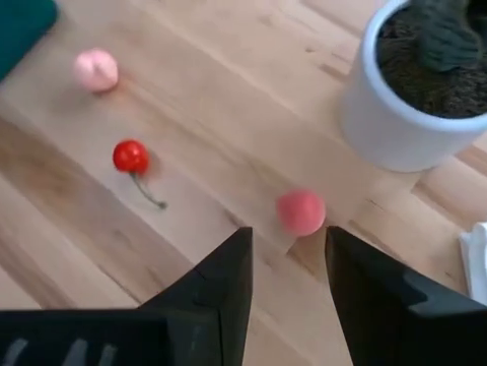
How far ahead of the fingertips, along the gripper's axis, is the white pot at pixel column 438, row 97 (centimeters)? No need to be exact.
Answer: 9 centimeters
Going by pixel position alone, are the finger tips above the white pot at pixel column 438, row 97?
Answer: no
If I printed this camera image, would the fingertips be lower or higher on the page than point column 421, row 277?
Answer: higher
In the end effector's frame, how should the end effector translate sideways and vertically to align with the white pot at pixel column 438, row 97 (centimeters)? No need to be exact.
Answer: right: 9 centimeters; up: 4 centimeters
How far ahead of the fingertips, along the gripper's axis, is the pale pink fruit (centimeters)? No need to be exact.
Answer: 16 centimeters
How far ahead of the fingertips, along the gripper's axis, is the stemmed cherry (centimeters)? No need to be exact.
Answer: 13 centimeters
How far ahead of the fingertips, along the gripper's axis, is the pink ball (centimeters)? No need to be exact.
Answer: 9 centimeters
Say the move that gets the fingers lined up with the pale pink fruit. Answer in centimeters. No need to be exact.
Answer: left: 14 centimeters; up: 5 centimeters
